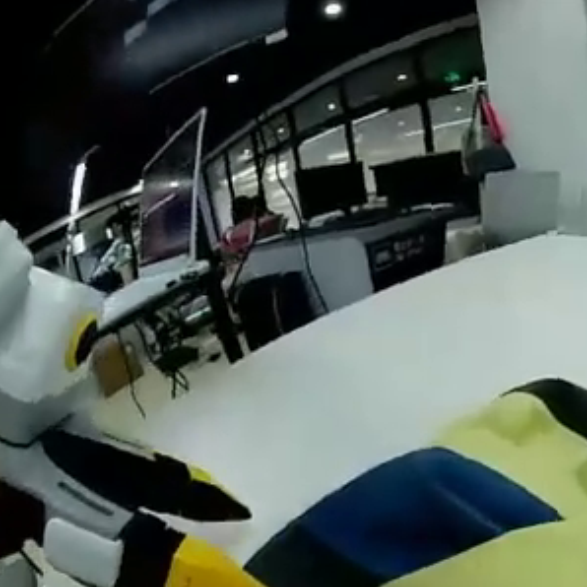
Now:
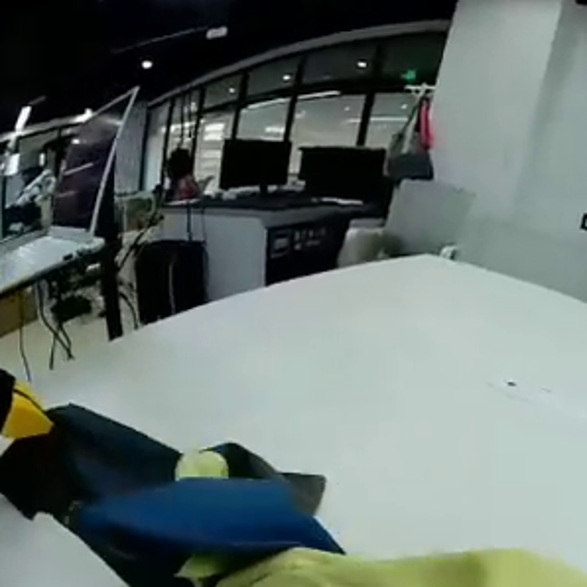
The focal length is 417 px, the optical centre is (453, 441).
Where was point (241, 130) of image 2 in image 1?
[305, 163]
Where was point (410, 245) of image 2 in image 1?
[511, 235]
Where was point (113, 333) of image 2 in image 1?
[233, 358]
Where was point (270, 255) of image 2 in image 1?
[374, 269]
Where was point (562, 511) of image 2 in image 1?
out of view
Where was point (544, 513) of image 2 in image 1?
out of view
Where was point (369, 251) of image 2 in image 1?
[471, 248]
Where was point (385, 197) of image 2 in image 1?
[472, 195]
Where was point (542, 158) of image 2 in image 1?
out of view
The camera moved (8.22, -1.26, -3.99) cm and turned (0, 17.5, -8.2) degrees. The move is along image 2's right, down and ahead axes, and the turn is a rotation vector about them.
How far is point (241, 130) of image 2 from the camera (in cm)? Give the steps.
Same point in image 1: (305, 163)
Lens distortion: too large to triangulate
Depth ~ 313.8 cm
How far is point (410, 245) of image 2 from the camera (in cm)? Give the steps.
Same point in image 1: (511, 235)
Lens distortion: too large to triangulate
Depth ~ 216.9 cm
